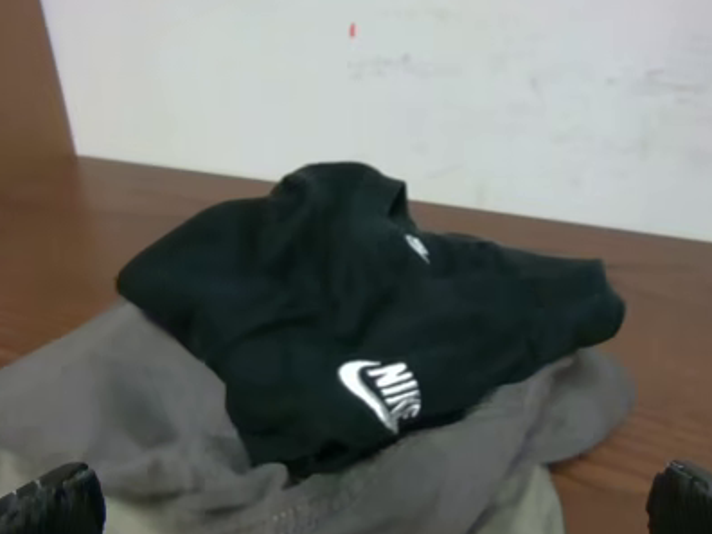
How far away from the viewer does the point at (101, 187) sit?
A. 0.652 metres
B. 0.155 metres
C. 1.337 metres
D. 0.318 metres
A.
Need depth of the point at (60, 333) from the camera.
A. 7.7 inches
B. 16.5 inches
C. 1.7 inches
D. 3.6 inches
B.
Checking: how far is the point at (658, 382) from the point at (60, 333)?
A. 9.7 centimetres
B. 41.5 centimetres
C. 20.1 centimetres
B.
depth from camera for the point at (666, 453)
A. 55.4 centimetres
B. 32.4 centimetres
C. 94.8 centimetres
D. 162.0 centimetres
B.
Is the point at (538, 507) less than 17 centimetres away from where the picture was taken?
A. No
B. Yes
A.
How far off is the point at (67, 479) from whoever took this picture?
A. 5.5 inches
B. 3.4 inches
B.
